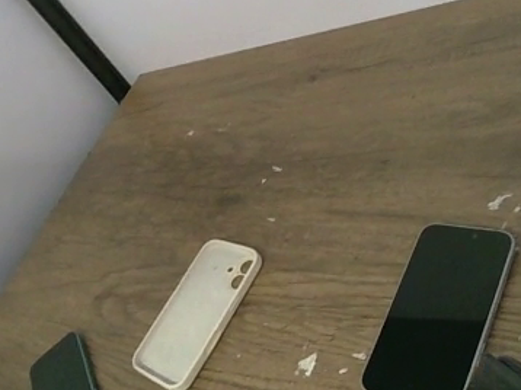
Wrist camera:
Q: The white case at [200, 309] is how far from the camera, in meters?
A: approximately 0.549 meters
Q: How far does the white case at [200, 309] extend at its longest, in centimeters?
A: approximately 15.4 centimeters
